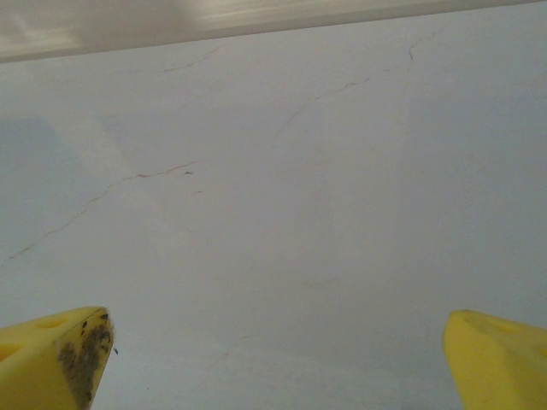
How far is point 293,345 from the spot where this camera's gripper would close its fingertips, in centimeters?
7.7

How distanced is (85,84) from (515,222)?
449mm

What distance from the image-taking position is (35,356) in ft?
0.218

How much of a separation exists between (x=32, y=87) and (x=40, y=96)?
0.041 metres

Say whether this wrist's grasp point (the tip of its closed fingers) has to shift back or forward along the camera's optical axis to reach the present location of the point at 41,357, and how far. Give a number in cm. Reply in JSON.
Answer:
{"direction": "back", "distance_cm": 2.6}

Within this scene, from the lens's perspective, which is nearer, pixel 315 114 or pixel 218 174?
pixel 218 174

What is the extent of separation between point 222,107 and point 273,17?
0.567 ft

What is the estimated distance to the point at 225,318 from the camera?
0.178m

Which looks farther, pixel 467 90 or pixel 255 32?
pixel 255 32

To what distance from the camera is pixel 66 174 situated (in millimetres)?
291

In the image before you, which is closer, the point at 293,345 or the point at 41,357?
the point at 41,357

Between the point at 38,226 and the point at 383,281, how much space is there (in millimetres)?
252

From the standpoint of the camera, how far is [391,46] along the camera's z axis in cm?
31.1

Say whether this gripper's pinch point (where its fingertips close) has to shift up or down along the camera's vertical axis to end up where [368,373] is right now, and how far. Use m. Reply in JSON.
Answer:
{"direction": "down", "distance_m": 0.041}

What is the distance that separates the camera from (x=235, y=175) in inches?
9.67

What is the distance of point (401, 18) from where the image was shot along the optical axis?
34.2cm

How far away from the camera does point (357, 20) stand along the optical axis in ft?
1.252

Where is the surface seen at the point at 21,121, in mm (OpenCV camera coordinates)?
(-282, -94, 374)

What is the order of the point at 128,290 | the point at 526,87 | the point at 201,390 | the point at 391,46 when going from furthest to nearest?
the point at 391,46 → the point at 526,87 → the point at 128,290 → the point at 201,390

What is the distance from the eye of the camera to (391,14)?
1.210 ft

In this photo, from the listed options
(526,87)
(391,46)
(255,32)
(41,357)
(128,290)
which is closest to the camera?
(41,357)

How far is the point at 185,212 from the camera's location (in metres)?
0.233

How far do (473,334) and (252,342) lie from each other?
0.365ft

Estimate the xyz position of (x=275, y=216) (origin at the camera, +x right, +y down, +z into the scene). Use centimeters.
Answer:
(0.2, 0.7, 21.4)

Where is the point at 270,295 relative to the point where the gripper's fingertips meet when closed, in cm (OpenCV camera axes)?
(-0.2, 1.5, 8.7)

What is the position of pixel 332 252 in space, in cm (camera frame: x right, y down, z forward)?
(3.4, 2.7, 19.0)

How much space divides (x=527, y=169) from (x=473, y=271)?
80 millimetres
